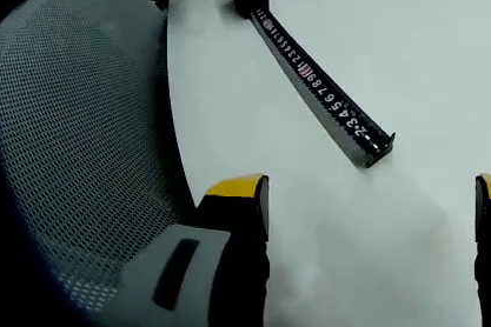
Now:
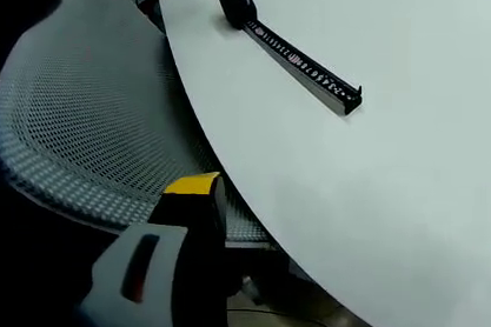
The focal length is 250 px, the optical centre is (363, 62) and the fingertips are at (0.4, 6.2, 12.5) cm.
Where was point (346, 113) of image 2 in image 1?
[368, 165]
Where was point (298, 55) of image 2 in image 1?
[310, 66]
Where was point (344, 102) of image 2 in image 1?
[364, 149]
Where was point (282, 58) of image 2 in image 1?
[289, 66]
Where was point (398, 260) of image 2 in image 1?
out of view
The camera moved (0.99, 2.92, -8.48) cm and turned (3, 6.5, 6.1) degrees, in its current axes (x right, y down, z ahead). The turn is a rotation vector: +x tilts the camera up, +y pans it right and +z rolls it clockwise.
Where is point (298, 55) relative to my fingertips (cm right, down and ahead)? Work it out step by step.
Match in image 1: (310, 66)
Lens distortion: small
Without the rotation = (310, 66) rotated by (-3, -6.5, -6.1) degrees = (281, 87)
Shift in y = 87 − 55 = 32 px
Pixels from centre = 87 − 62 = 25 px
Depth = (focal length × move down − pixels from centre × move ahead) ÷ shift = (250 × 2.92 − 25 × (-8.48)) ÷ 32 = (730 − (-212)) ÷ 32 = 942 ÷ 32 = 29.4 cm
Right of the camera ≈ -7.9 cm
Down from the camera ≈ -0.8 cm
From the fingertips = (right, down, depth) − fingertips = (-7.9, -0.8, 29.4) − (0.4, 6.2, 12.5) = (-8.3, -7.0, 16.9) cm
Would closing now pinch that exact spot? no
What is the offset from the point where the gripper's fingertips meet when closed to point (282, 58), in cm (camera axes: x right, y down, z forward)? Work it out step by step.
Match in image 1: (289, 66)
Lens distortion: small
Without the rotation = (289, 66) rotated by (-3, -6.5, -6.1) degrees = (258, 89)
Shift in y = 89 − 58 = 31 px
Pixels from centre = 89 − 62 = 27 px
Depth = (focal length × move down − pixels from centre × move ahead) ÷ shift = (250 × 2.92 − 27 × (-8.48)) ÷ 31 = (730 − (-228.96)) ÷ 31 = 958.96 ÷ 31 = 30.9 cm
Right of the camera ≈ -10.5 cm
Down from the camera ≈ -0.5 cm
From the fingertips = (right, down, depth) − fingertips = (-10.5, -0.5, 30.9) − (0.4, 6.2, 12.5) = (-10.9, -6.7, 18.4) cm
Would closing now pinch that exact spot? no
